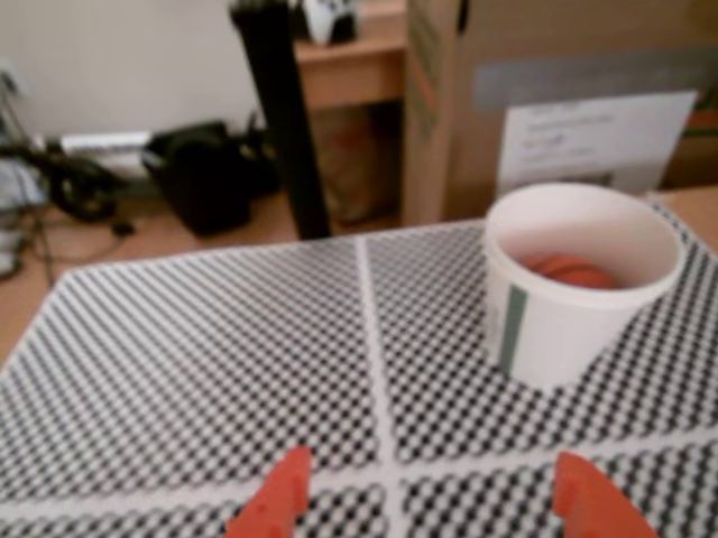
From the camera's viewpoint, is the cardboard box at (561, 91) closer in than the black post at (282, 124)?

No

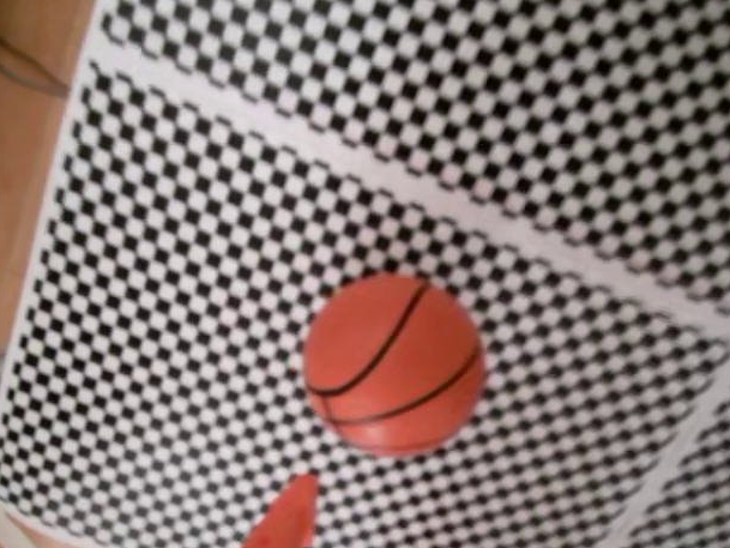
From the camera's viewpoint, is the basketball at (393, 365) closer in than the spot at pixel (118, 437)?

Yes

